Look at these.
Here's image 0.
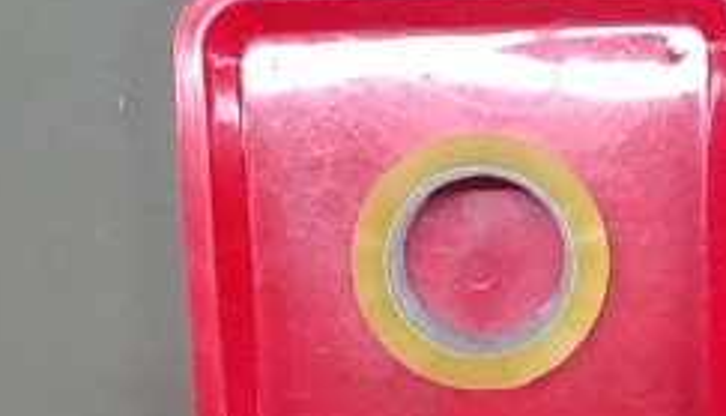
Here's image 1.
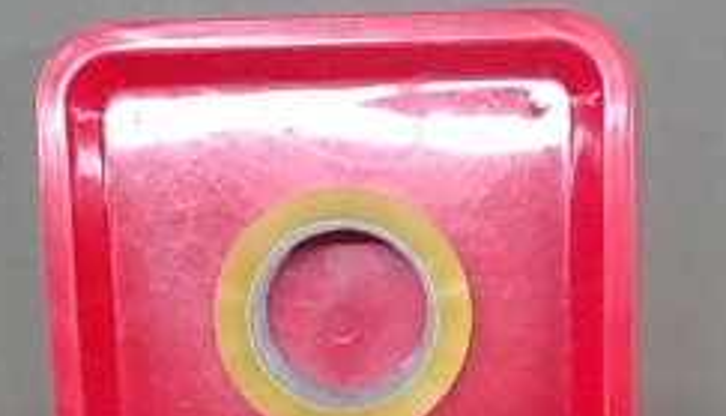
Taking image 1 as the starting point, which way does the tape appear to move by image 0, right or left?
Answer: Right
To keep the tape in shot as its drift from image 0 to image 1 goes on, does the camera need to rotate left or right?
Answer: Left
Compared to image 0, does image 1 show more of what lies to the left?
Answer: No
